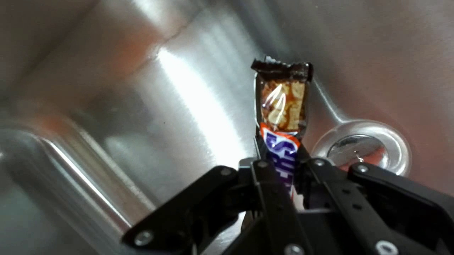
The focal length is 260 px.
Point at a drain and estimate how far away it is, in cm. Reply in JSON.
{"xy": [363, 141], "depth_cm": 18.7}
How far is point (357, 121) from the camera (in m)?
0.182
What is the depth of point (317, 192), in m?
0.108
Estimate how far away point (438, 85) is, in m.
0.163
